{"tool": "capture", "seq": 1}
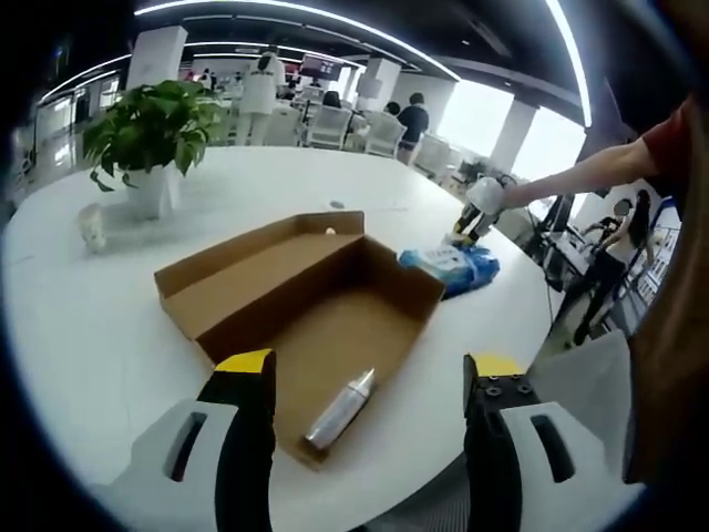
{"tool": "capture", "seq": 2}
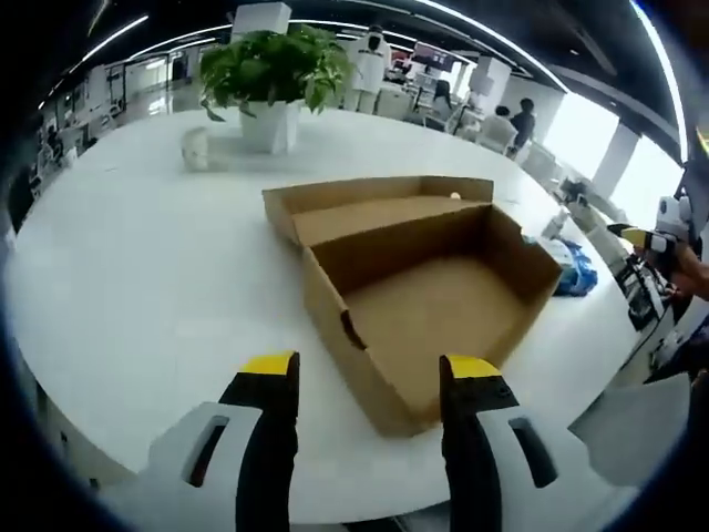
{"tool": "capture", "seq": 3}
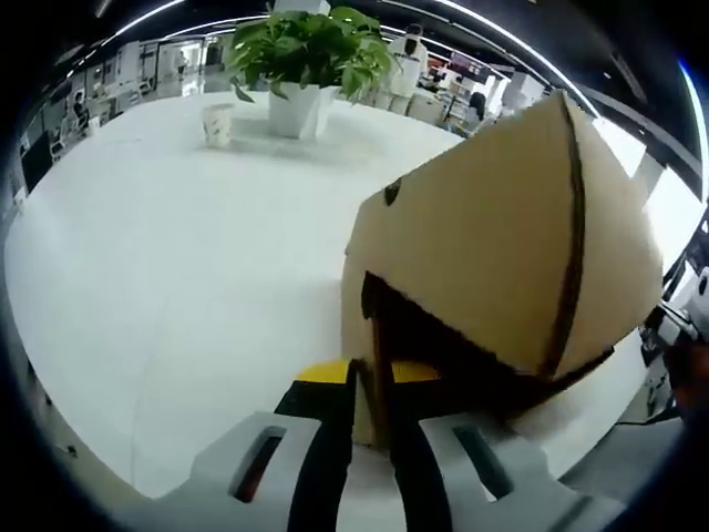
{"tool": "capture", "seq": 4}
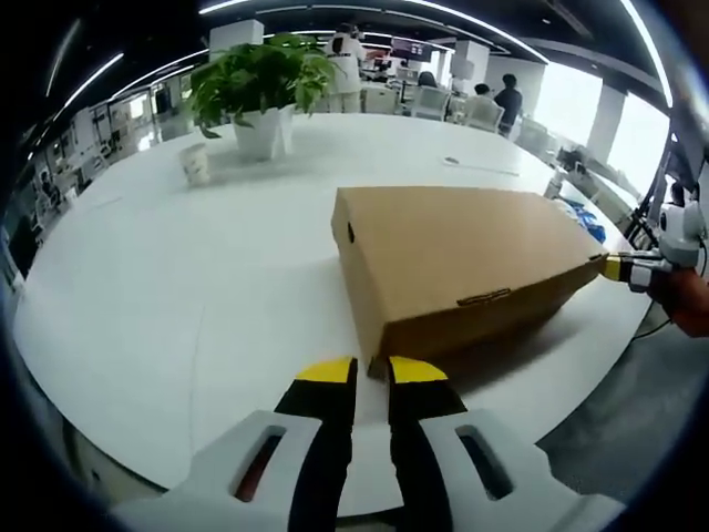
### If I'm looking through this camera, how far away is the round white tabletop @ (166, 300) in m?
0.208

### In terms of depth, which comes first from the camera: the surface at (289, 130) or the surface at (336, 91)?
surface at (289, 130)

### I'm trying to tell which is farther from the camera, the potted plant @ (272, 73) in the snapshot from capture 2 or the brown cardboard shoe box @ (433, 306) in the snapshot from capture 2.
potted plant

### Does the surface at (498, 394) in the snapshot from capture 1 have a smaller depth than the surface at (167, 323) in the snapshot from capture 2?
Yep

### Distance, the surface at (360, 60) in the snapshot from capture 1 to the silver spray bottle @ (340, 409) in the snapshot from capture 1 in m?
7.475

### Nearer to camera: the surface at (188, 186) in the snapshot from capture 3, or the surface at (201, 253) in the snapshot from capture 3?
surface at (201, 253) in the snapshot from capture 3

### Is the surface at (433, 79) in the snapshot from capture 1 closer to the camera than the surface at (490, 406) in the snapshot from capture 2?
Nope

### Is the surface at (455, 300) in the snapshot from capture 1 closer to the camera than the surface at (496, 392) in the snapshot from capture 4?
Nope

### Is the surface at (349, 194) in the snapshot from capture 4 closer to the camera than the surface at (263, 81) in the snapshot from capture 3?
Yep

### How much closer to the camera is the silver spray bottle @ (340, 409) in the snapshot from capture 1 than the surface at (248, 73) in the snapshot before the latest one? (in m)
0.103

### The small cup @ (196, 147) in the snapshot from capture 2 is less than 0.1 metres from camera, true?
Nope

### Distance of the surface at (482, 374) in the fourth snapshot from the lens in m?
0.184

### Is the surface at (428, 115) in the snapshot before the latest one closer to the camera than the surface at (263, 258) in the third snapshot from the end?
Nope

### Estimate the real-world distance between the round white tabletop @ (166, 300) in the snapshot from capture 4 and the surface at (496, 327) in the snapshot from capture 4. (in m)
0.351

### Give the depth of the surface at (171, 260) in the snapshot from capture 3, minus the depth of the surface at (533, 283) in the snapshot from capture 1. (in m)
-0.451

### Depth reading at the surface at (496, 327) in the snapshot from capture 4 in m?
0.163

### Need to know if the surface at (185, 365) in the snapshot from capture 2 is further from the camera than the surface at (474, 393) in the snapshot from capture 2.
Yep

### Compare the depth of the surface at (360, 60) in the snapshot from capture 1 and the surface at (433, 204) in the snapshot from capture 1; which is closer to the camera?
surface at (433, 204) in the snapshot from capture 1

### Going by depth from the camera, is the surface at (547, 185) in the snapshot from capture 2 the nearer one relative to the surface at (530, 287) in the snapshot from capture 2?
Nope

